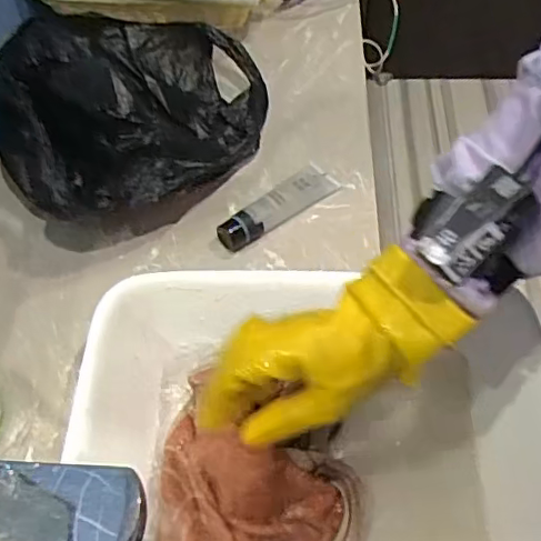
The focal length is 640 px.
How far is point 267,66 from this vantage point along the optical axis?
76.7cm

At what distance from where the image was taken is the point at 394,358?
41.2 centimetres

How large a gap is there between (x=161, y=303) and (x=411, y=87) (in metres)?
1.458

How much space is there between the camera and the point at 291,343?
421mm

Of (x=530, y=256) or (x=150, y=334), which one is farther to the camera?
(x=150, y=334)

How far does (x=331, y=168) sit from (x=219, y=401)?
341 millimetres

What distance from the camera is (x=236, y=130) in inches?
28.21

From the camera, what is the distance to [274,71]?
30.17 inches

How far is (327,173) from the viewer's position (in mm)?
686

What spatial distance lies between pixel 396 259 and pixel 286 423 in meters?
0.130

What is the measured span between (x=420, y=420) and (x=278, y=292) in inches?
6.62

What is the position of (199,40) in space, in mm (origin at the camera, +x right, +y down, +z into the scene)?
(-82, -264, 745)

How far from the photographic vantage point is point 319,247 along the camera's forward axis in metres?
0.634

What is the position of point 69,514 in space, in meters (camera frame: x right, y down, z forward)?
(-0.085, 0.104, 0.272)

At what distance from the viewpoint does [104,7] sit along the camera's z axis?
29.96 inches

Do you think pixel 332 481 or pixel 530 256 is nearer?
pixel 530 256

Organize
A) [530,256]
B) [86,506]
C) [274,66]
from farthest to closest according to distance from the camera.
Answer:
[274,66] → [530,256] → [86,506]

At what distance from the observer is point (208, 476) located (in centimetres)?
50.5

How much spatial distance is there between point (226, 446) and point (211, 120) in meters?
0.382

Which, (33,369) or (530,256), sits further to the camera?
(33,369)

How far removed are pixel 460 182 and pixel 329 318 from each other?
12.1 cm

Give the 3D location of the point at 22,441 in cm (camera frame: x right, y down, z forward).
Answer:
(-20.3, 14.1, 52.7)

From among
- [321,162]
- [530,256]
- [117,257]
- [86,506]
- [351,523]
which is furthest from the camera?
[321,162]
